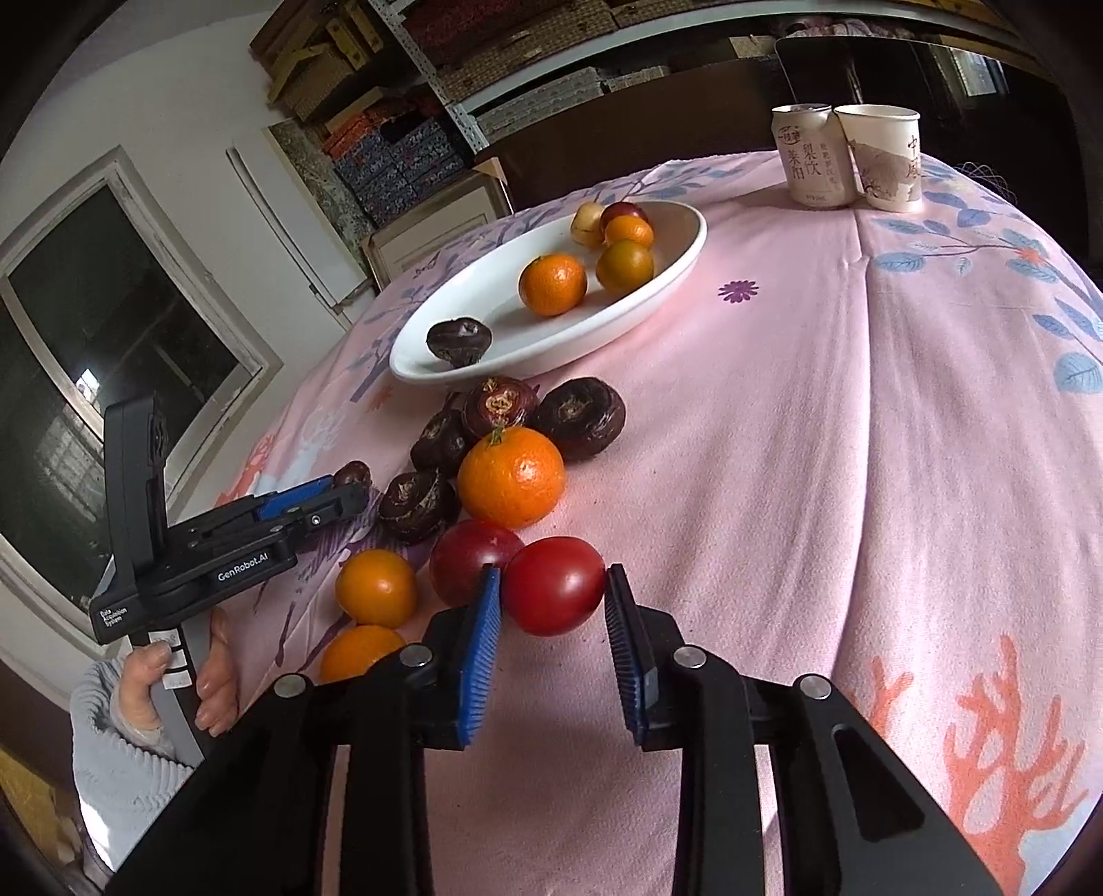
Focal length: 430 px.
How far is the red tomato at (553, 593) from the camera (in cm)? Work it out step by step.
Physical span ≈ 2.8 cm
Edge pixels: (553, 537), (553, 635)
Span in pixels = 635 - 537 = 98 px
Depth = focal length * physical span / span in pixels = 430 * 2.8 / 98 = 12.3 cm
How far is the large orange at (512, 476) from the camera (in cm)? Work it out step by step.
Physical span ≈ 4.2 cm
Edge pixels: (462, 461), (562, 491)
Span in pixels = sqrt((562 - 462)^2 + (491 - 461)^2) = 104 px
Depth = focal length * physical span / span in pixels = 430 * 4.2 / 104 = 17.4 cm
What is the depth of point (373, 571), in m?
0.163
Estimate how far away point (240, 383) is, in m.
1.145
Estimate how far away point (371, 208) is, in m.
1.328
